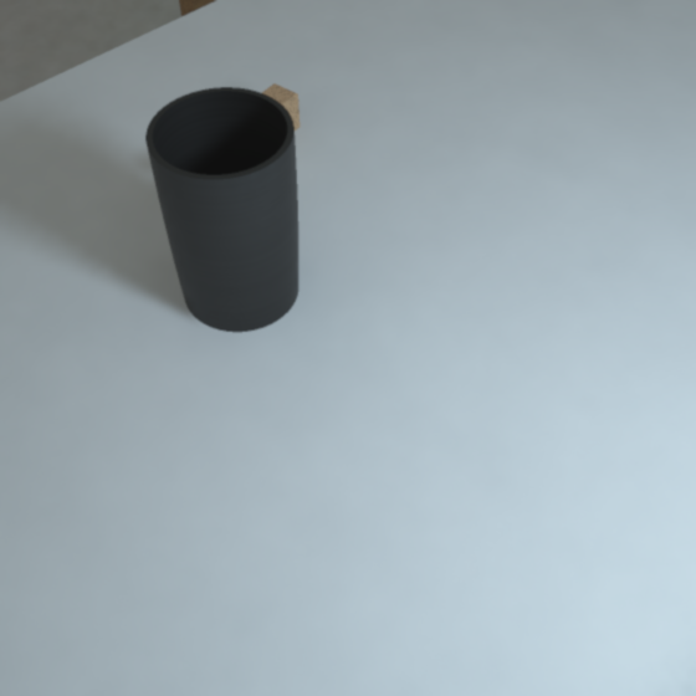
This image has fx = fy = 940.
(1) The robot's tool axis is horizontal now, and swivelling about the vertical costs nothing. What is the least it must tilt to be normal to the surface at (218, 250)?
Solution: ~1 degree
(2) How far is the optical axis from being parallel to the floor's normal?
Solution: ~40 degrees
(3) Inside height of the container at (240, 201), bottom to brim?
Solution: ~11.5 cm
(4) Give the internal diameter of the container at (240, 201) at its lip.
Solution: ~6.9 cm
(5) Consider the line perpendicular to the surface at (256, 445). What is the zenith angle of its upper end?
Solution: ~0 degrees
